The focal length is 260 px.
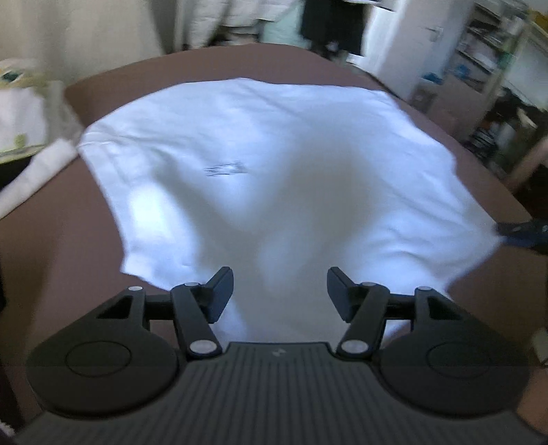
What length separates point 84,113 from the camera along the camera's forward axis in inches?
13.45

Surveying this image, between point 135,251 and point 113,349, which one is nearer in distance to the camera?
point 113,349

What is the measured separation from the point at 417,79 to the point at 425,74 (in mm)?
151

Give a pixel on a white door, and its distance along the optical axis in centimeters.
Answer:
[408, 44], 231.9 centimeters

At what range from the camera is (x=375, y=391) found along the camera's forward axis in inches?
1.80

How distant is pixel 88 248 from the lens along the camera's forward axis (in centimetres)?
21.2

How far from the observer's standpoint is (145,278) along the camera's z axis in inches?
8.10

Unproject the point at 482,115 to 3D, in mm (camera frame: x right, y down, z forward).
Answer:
(2533, -1322, 2170)

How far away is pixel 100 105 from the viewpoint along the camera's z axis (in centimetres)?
36.1

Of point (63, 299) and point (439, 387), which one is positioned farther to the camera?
point (63, 299)

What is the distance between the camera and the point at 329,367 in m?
0.06

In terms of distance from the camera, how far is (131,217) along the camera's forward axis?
235mm

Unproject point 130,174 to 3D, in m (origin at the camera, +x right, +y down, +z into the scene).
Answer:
(-0.165, -0.056, 0.260)

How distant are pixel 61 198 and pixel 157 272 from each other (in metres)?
0.18

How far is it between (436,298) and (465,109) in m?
3.54

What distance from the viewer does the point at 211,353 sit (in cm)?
6.1

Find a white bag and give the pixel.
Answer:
(18, 113)

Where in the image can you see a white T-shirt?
(267, 178)

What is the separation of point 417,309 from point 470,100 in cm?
355.5

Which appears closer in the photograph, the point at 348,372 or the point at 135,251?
the point at 348,372
